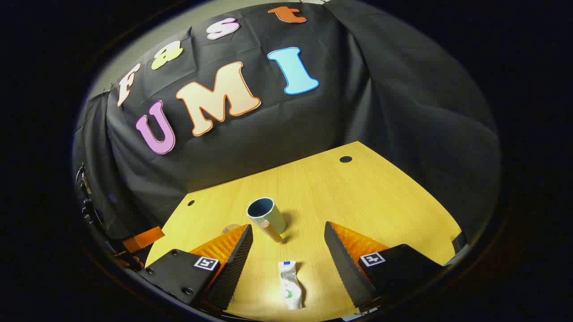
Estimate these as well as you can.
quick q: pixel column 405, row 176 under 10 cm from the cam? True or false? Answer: false
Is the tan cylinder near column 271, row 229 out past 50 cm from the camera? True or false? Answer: false
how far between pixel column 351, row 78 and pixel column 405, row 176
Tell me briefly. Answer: Looks like 58.0 cm.
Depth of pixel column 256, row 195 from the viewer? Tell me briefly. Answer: I'd estimate 50.6 cm.
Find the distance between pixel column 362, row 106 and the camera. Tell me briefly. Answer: The depth is 60.0 cm.
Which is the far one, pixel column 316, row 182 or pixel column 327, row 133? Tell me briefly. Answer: The farther one is pixel column 327, row 133.
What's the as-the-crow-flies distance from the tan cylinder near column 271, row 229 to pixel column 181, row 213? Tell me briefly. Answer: About 58.2 cm, straight-line.
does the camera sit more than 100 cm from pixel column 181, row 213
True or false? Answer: false
